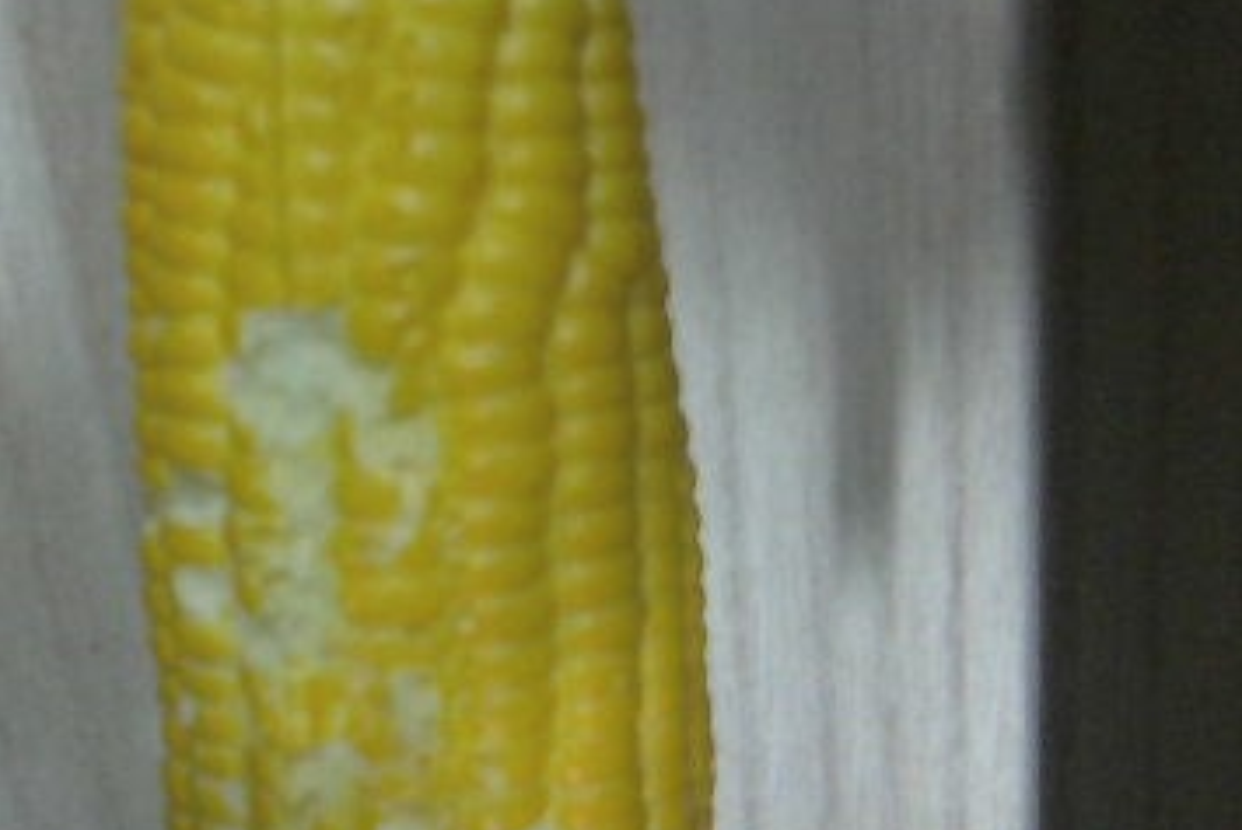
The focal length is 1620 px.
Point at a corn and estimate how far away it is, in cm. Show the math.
Pixel: (425, 548)
Edge pixels: (136, 337), (663, 306)
Apparent span = sqrt((663 - 136)**2 + (337 - 306)**2) = 528 px
Physical span ~ 4.0 cm
Distance from the camera = focal length * physical span / apparent span = 1620 * 4.0 / 528 = 12.3 cm
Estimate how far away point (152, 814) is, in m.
0.176
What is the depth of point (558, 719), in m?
0.120
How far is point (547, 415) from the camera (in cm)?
11.6
